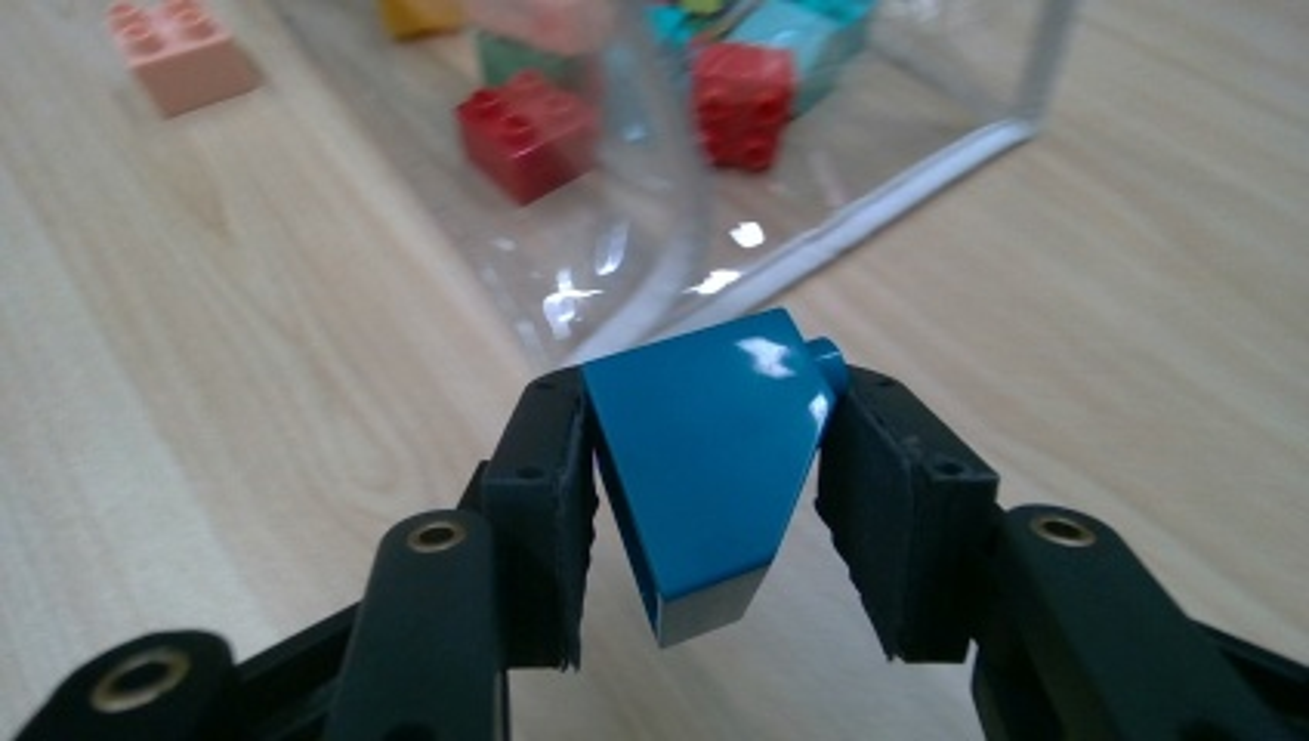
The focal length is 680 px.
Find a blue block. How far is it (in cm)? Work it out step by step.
Pixel: (711, 399)
Endpoints: (698, 334), (765, 566)
Apparent size = √((765 − 698)² + (566 − 334)²) = 241 px
Actual size ≈ 3.2 cm
Depth = focal length × actual size ÷ apparent size = 680 × 3.2 ÷ 241 = 9.0 cm
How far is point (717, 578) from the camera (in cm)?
7.7
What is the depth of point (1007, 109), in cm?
25.0
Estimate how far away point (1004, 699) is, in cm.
6.4
